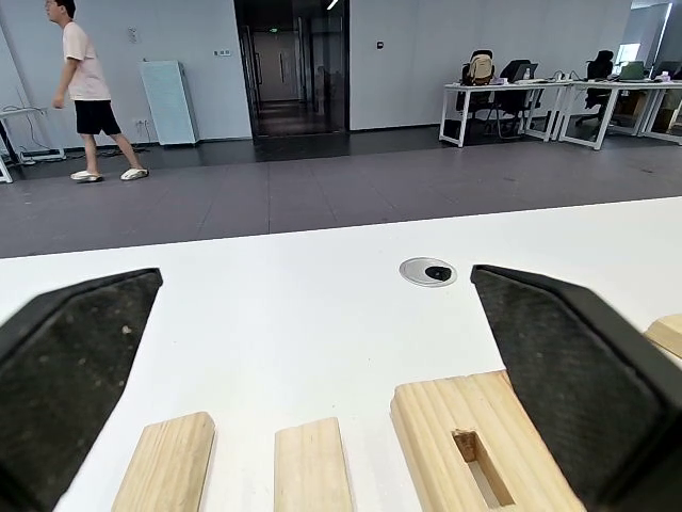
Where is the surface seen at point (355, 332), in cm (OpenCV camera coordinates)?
(1.8, 5.9, 29.1)

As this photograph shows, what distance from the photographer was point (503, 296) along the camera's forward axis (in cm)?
8.0

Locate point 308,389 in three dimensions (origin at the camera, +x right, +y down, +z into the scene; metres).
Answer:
(-0.020, 0.090, 0.236)

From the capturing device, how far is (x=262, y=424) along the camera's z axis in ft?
0.70

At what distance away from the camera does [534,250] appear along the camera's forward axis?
0.42 m

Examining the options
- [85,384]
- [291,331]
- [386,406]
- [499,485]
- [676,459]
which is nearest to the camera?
[676,459]

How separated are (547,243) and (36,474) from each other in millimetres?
510

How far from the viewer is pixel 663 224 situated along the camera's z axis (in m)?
0.47

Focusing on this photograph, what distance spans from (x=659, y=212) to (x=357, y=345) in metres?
0.58

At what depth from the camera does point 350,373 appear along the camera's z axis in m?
0.25

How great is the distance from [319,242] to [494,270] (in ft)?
1.24

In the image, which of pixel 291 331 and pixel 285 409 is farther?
pixel 291 331

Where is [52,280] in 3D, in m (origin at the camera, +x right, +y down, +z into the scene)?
(-0.344, 0.017, 0.392)

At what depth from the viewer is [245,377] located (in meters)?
0.25

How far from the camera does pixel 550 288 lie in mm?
65

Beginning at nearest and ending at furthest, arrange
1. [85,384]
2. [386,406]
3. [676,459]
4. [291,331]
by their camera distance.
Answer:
[676,459] < [85,384] < [386,406] < [291,331]

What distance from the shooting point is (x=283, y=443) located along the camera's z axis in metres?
0.18

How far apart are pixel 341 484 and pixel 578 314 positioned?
0.492ft

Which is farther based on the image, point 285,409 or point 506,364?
point 285,409

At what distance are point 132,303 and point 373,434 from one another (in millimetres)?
171

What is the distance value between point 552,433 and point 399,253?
364mm

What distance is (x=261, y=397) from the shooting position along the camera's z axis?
0.23 m

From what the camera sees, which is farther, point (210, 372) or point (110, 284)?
point (210, 372)
